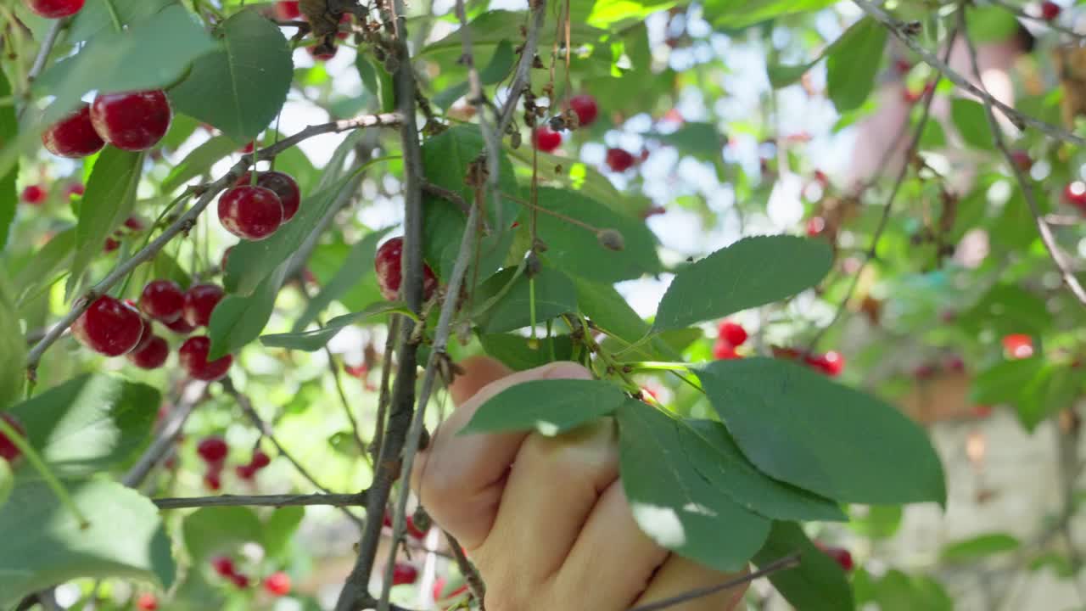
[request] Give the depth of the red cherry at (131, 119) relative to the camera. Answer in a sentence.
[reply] The estimated depth of the red cherry at (131, 119) from the camera is 14.7in.
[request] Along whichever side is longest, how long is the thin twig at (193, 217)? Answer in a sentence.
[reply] The maximum extent of the thin twig at (193, 217) is roughly 4.3in.
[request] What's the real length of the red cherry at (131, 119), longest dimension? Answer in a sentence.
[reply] The estimated length of the red cherry at (131, 119) is 0.8in.
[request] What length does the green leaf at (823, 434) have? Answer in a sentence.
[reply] The longest side of the green leaf at (823, 434) is approximately 2.3in.
